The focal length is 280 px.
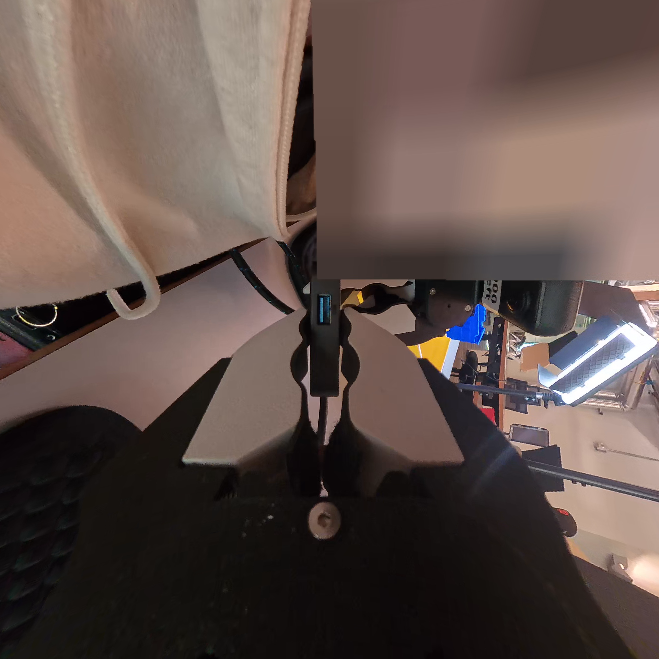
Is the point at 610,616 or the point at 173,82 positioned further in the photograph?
the point at 610,616

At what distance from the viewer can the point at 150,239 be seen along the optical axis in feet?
0.369

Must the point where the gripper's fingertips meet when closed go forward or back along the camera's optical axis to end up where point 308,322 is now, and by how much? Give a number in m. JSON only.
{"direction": "back", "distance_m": 0.022}

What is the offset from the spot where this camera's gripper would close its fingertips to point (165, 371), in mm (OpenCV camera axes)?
(-142, 45, 98)

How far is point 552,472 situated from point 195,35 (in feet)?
6.340

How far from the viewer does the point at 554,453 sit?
168.6 cm

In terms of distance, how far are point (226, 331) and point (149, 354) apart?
0.248 ft

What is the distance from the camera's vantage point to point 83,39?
0.230ft

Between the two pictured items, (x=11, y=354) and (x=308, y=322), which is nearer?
(x=308, y=322)

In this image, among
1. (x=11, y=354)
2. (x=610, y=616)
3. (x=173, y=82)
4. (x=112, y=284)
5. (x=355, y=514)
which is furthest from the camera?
(x=610, y=616)

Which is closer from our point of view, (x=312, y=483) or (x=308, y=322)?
(x=312, y=483)

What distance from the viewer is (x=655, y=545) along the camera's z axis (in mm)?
3324

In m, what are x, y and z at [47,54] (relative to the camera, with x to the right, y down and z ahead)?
(-0.067, -0.065, 0.066)

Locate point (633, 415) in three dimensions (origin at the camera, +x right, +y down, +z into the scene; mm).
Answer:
(5005, 1416, 4553)

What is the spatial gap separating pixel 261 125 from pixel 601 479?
1949 mm

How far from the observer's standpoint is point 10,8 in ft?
0.199

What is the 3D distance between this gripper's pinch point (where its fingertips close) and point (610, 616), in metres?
0.686

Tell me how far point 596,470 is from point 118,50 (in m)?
6.097

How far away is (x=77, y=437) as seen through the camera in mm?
182

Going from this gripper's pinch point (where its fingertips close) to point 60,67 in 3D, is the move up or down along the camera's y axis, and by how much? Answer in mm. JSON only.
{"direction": "up", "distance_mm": 57}

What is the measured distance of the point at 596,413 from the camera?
4756 millimetres

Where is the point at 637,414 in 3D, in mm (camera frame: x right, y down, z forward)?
(5064, 1398, 4550)

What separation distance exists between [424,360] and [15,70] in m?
0.134

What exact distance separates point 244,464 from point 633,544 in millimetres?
5631

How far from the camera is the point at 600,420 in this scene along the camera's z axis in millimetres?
4645

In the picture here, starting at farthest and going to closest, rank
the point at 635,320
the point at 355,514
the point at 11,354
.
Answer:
the point at 635,320, the point at 11,354, the point at 355,514

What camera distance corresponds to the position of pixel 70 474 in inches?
7.00
